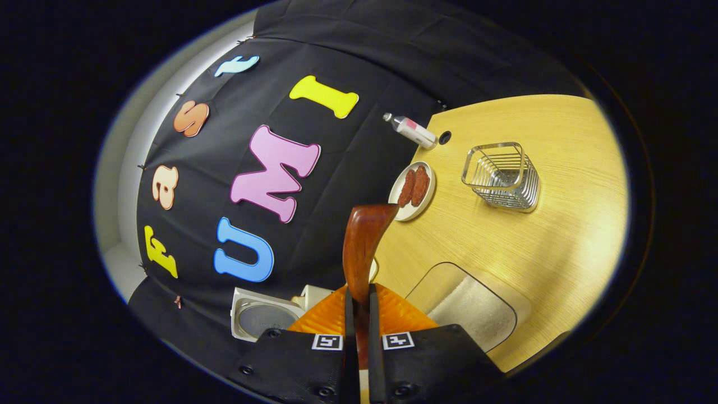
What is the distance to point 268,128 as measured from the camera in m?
0.591

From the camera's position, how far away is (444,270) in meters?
0.307

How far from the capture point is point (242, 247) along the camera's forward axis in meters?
0.654

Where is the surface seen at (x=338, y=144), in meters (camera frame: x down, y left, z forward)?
(-0.274, 0.082, 0.664)

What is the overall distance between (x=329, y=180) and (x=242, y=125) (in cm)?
48.0

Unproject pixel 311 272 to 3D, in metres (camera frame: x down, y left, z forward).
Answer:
(0.343, 0.218, 0.746)

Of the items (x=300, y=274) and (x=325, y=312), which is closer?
(x=325, y=312)

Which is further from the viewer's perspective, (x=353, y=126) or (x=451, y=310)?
(x=353, y=126)

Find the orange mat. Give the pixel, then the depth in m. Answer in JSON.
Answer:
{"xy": [392, 311], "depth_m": 0.091}

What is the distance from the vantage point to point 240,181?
610 millimetres

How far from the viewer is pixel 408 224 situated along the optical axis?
0.500m

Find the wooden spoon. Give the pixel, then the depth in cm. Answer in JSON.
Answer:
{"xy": [362, 247], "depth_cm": 9.9}

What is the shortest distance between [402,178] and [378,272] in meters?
0.361

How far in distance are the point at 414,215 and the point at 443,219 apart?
0.325 feet

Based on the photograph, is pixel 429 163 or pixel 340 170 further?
pixel 340 170

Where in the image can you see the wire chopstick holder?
(501, 174)

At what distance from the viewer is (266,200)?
25.64 inches

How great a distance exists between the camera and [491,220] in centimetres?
25.2

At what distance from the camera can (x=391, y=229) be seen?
568 mm

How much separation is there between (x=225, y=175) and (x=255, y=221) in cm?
26.6
